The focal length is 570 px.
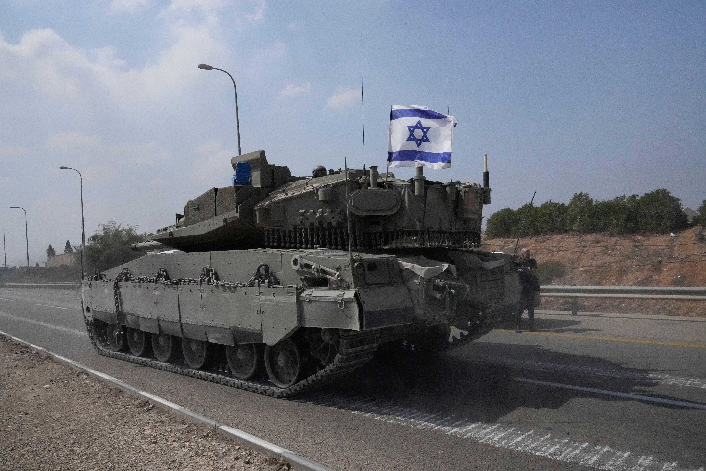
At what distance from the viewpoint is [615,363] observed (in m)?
8.10

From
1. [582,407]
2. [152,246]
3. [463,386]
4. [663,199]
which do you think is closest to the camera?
[582,407]

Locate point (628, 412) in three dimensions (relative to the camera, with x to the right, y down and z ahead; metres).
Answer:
(2.81, 1.80, 5.80)

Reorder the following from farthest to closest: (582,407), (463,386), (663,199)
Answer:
(663,199)
(463,386)
(582,407)

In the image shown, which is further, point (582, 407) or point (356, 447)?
point (582, 407)

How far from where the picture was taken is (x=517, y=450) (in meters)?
4.83

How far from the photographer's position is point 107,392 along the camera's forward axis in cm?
744

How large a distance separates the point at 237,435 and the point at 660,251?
58.5 feet

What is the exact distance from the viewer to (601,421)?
18.2 feet

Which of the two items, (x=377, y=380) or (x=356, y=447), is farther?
(x=377, y=380)

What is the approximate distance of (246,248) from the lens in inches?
367

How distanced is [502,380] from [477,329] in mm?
922

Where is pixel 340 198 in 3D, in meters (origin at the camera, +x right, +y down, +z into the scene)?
(-0.17, -0.49, 7.50)

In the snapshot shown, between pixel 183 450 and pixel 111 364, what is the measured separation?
5.80m

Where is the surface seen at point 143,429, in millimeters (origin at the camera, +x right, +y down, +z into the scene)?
(-2084, 1934, 5664)

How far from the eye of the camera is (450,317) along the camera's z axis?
280 inches

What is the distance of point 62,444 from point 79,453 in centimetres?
42

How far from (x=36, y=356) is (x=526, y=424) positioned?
9.21 metres

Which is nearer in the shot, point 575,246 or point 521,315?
point 521,315

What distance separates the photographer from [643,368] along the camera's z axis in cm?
770

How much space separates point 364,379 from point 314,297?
6.80ft

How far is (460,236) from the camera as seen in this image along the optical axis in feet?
27.6

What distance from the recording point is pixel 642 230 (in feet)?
68.9
